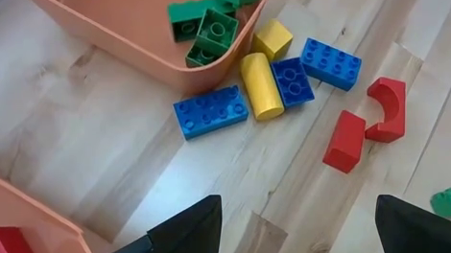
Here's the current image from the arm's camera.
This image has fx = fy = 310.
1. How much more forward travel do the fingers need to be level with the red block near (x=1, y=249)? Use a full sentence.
For the fingertips to be even with the red block near (x=1, y=249), the arm must advance 9.1 centimeters.
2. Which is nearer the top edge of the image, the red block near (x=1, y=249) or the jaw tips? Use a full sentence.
The jaw tips are nearer the top of the image than the red block near (x=1, y=249).
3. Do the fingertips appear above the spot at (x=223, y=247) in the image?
Yes.
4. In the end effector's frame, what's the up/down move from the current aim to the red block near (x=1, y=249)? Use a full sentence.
On the wrist cam picture, the red block near (x=1, y=249) is away from where the fingers aim, vertically, by 8.7 centimeters down.
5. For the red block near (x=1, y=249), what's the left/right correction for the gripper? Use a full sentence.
The left/right gap between the gripper fingers and the red block near (x=1, y=249) measures 20.8 centimeters left.
